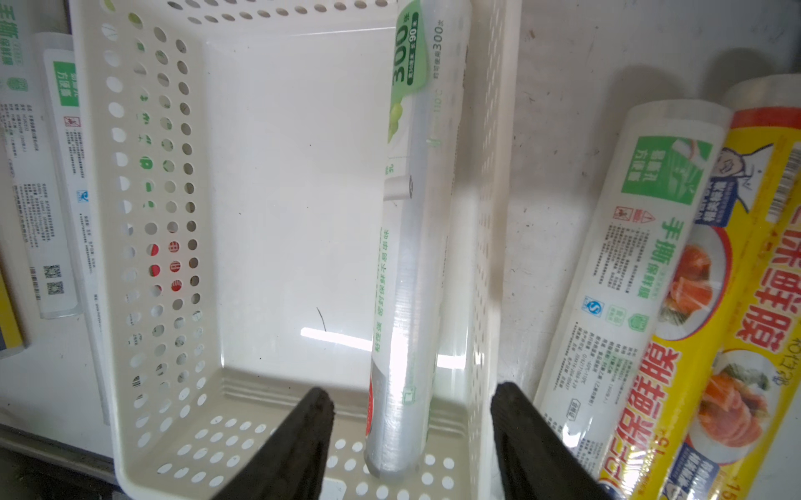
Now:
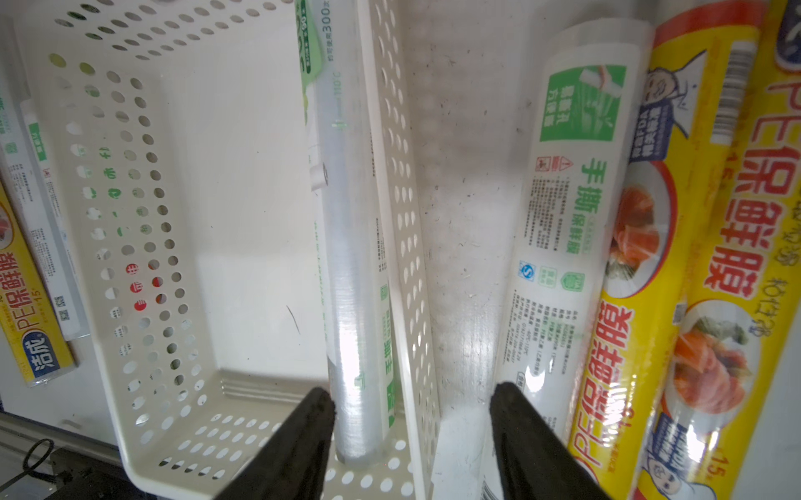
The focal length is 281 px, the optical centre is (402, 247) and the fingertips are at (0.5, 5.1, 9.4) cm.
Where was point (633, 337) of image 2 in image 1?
[677, 376]
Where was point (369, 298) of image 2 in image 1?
[431, 314]
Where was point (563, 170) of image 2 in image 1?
[644, 223]
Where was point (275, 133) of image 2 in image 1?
[335, 130]
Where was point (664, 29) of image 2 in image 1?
[738, 116]
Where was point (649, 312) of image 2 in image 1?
[691, 355]
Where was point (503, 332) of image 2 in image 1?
[554, 359]
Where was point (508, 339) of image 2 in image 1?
[562, 366]
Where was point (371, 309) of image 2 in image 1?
[429, 324]
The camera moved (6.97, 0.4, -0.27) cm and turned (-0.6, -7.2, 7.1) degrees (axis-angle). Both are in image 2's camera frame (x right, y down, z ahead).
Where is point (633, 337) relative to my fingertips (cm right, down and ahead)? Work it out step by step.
Same point in image 1: (677, 376)
Lens distortion: small
Without the rotation = (677, 376) rotated by (0.6, 7.2, -7.1) degrees = (772, 349)
Shift in x = 772 - 633 = 139 px
Pixels from centre = 772 - 402 = 370 px
Depth = (focal length * move right - pixels from centre * move ahead) / shift = (281 * 6.97 - 370 * (-0.27)) / 139 = (1958.57 - (-99.9)) / 139 = 2058.47 / 139 = 14.8 cm
Right of the camera: about 12.2 cm
Down from the camera: about 4.4 cm
Offset = (right, down, depth) - fingertips = (12.2, 4.4, 14.8) - (0.5, 5.1, 9.4) = (11.7, -0.7, 5.4) cm
Is that point where the fingertips would close? no
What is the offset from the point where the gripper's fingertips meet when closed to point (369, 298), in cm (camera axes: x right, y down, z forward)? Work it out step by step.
Same point in image 1: (431, 314)
Lens distortion: small
Without the rotation = (431, 314) rotated by (0.6, 7.2, -7.1) degrees = (475, 306)
Shift in x = 475 - 369 = 106 px
Pixels from centre = 475 - 402 = 73 px
Depth = (focal length * move right - pixels from centre * move ahead) / shift = (281 * 6.97 - 73 * (-0.27)) / 106 = (1958.57 - (-19.71)) / 106 = 1978.28 / 106 = 18.7 cm
Right of the camera: about -2.2 cm
Down from the camera: about 3.2 cm
Offset = (right, down, depth) - fingertips = (-2.2, 3.2, 18.7) - (0.5, 5.1, 9.4) = (-2.7, -1.9, 9.3) cm
Is that point where the fingertips would close? no
